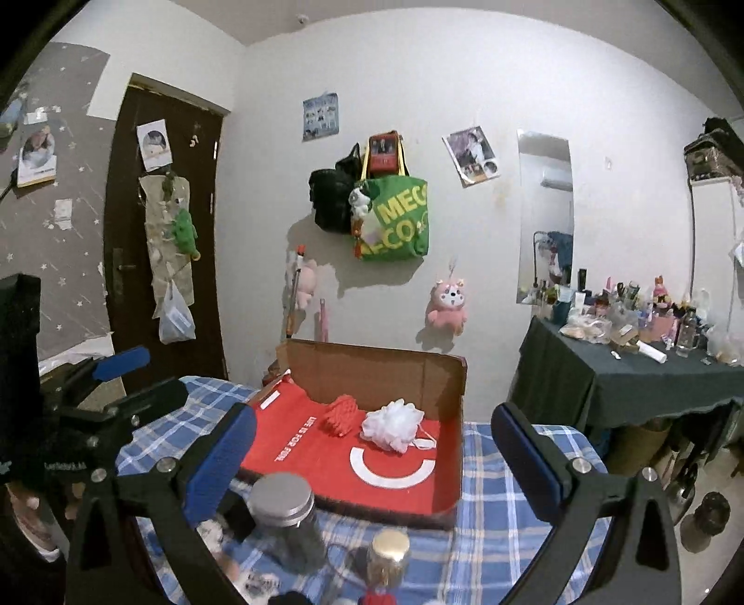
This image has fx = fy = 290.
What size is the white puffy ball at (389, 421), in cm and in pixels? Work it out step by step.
True size ≈ 8.7 cm
Edges: (369, 411), (416, 436)
Apparent size = √((416 − 369)² + (436 − 411)²) = 53 px
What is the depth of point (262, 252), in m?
1.489
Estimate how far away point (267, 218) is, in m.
1.432
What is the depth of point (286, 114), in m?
1.249
